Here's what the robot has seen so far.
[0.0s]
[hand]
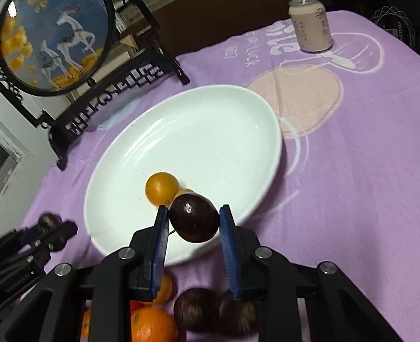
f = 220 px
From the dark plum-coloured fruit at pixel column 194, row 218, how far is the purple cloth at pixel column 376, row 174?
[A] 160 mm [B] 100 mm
[A] 160 mm

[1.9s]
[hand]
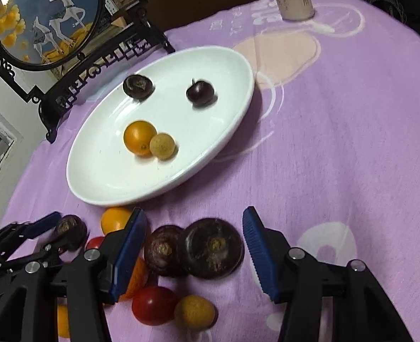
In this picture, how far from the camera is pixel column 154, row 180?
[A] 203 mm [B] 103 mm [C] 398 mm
[A] 203 mm

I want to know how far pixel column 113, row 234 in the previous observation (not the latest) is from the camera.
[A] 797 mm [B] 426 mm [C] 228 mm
[C] 228 mm

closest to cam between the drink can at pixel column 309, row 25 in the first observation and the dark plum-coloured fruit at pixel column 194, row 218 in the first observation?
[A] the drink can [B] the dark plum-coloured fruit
[B] the dark plum-coloured fruit

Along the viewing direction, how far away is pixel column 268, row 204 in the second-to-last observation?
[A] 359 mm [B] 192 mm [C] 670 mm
[B] 192 mm

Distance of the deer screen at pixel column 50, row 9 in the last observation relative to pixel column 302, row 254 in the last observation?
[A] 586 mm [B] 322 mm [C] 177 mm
[A] 586 mm

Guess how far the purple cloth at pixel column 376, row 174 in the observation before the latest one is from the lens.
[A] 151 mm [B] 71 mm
[A] 151 mm

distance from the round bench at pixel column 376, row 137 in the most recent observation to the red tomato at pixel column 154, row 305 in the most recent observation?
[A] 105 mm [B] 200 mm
[B] 200 mm

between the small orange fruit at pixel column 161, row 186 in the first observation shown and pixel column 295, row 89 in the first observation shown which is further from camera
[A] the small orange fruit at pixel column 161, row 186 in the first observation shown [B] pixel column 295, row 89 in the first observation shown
[B] pixel column 295, row 89 in the first observation shown

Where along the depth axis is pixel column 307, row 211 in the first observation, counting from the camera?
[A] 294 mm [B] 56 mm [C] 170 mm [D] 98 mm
[C] 170 mm

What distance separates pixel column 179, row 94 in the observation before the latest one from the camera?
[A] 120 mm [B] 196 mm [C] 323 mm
[C] 323 mm

